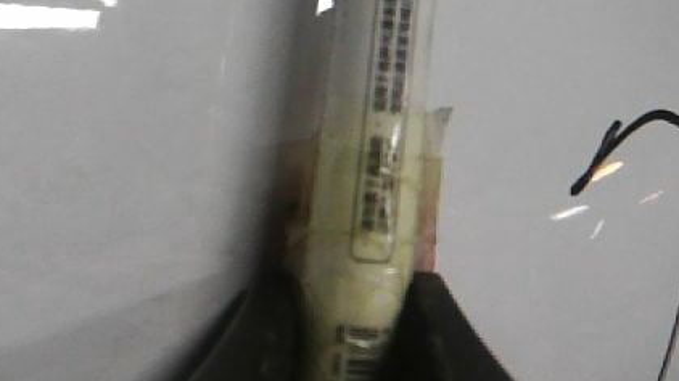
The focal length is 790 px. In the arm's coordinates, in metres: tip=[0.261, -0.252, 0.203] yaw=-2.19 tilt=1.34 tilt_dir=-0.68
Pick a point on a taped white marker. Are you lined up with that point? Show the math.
Taped white marker: at (390, 76)
Spot straight below the gripper: (347, 333)
Gap right in the picture ≈ -0.008 m, after correcting for the viewing angle (in raw pixels, the point is right of the landing spot)
Gap up in the picture ≈ 0.004 m
Picture right, in the arm's axes = (cos(yaw), sin(yaw)) = (cos(-2.19), sin(-2.19)) = (-0.580, -0.814)
Picture up, in the arm's axes = (-sin(yaw), cos(yaw)) = (0.814, -0.580)
Move = gap right × picture right + gap up × picture up = -0.008 × (-0.580, -0.814) + 0.004 × (0.814, -0.580) = (0.008, 0.004) m
Goal = tip + move = (0.261, -0.252) + (0.008, 0.004) = (0.269, -0.248) m
Length of the move = √(0.008² + 0.004²) = 0.009 m
Lined up (within 0.02 m)? 0.009 < 0.02, so yes
